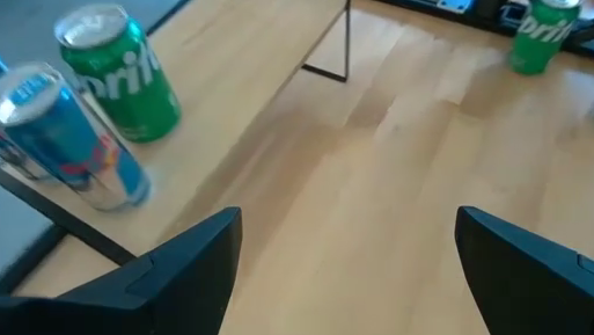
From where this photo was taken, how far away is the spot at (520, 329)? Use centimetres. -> 7.6 cm
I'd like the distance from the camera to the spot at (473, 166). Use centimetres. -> 50.2 cm
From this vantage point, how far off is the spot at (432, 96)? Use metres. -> 0.574 m
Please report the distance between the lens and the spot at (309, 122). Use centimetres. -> 56.9 cm
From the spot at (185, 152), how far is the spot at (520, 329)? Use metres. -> 0.340 m
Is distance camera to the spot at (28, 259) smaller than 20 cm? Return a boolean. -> False
